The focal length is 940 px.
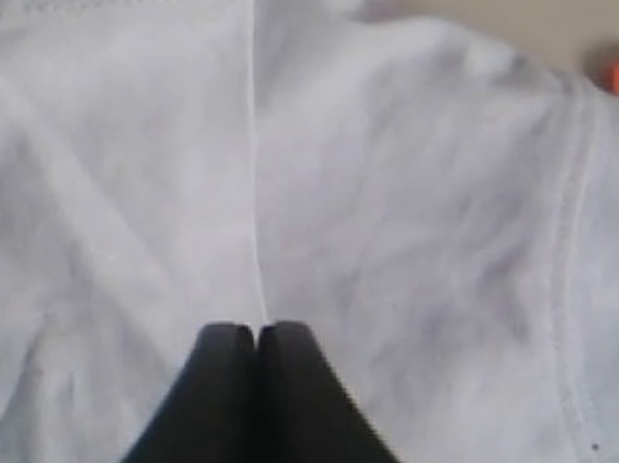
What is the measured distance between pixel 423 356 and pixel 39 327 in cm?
8.5

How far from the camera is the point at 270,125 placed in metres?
0.21

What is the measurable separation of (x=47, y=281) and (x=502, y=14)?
11.9 centimetres

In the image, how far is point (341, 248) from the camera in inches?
8.46

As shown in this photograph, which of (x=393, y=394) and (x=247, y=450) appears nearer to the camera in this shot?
(x=247, y=450)

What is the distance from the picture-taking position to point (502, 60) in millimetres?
218

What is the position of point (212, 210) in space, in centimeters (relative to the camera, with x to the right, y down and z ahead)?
(-2.1, -0.5, 20.9)

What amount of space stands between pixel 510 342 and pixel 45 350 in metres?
0.10

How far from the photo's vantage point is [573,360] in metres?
0.22

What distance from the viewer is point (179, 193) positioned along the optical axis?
8.14 inches

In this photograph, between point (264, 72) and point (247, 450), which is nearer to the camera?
point (247, 450)

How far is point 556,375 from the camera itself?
8.70 inches

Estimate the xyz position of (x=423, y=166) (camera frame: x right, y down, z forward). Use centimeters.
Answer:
(2.6, -1.5, 21.7)

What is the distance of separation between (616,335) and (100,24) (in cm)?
13.4

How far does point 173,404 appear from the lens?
0.314ft

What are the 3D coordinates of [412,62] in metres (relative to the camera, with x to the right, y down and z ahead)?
(0.023, -0.038, 0.215)

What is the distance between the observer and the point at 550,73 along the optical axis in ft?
0.72

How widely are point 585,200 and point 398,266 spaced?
45 millimetres

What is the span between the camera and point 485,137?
0.716ft

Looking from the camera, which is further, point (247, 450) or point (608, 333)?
point (608, 333)
